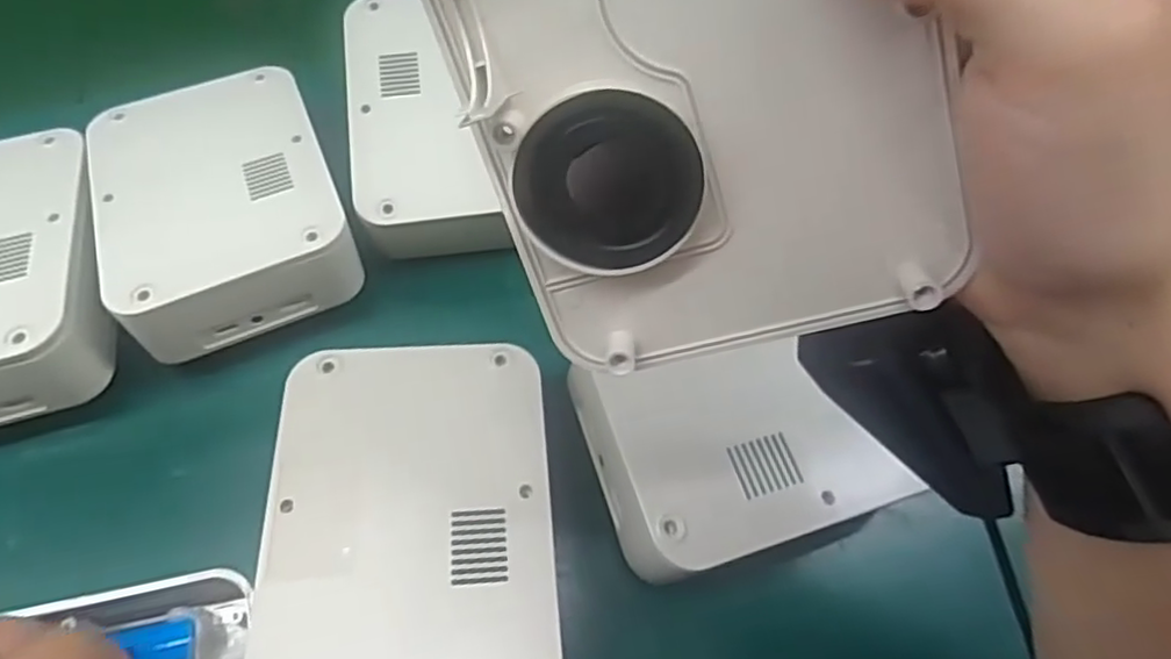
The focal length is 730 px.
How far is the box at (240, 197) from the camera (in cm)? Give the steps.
Opposite edges: (170, 91), (252, 338)
Actual span ≈ 11.9 cm
Apparent span = sqrt((252 - 170)^2 + (338 - 91)^2) = 260 px
Depth = focal length * actual span / apparent span = 730 * 11.9 / 260 = 33.4 cm
